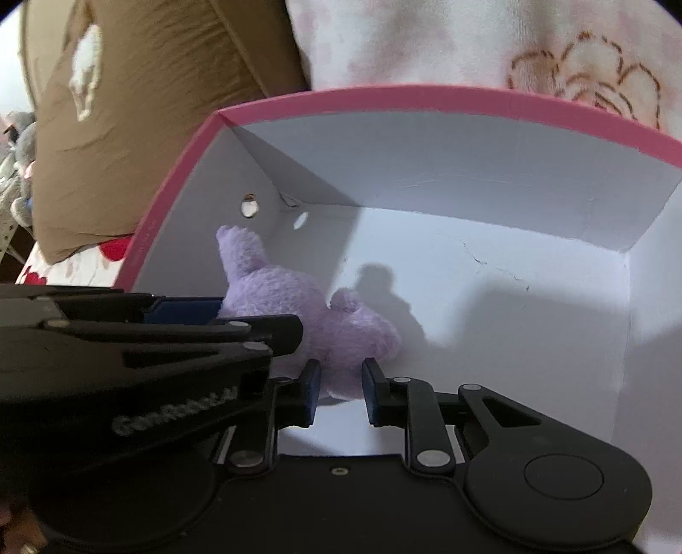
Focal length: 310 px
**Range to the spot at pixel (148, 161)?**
Roughly 23.8 cm.

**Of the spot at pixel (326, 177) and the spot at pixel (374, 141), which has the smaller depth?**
The spot at pixel (374, 141).

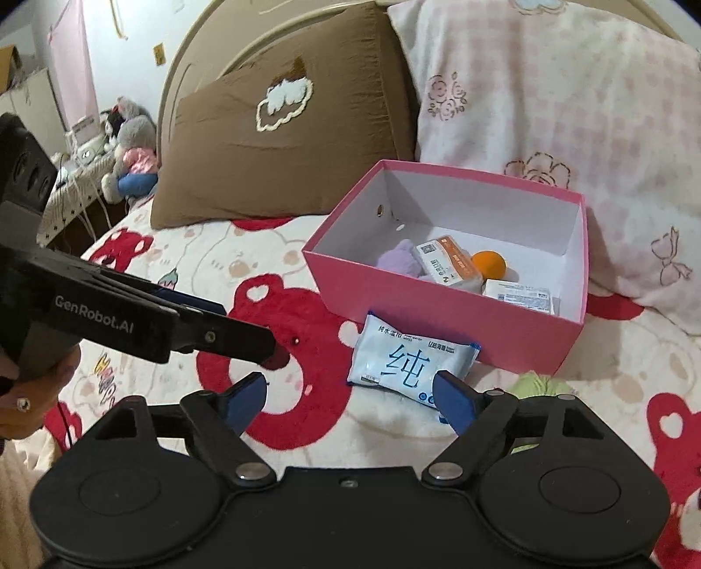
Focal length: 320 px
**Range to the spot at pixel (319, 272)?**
Roughly 35.3 cm.

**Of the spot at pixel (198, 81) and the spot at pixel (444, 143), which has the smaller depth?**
The spot at pixel (444, 143).

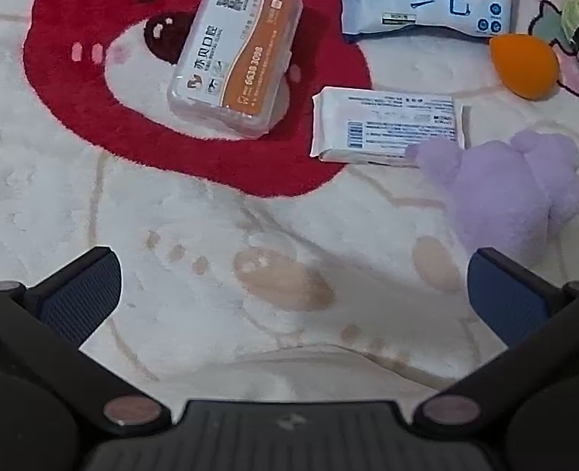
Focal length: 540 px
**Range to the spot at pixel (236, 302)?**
Roughly 27.1 cm.

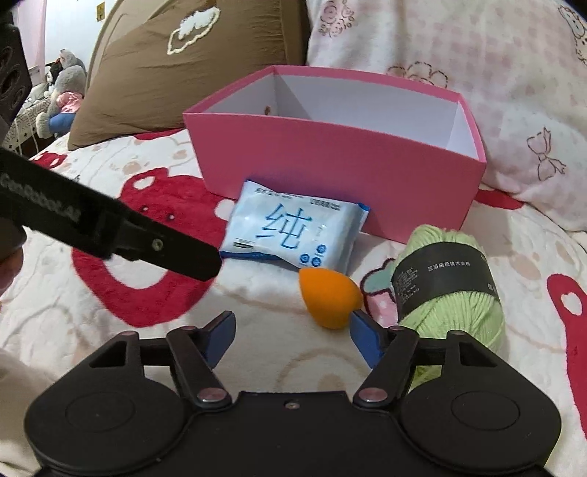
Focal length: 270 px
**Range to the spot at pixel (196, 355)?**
Roughly 7.5 cm.

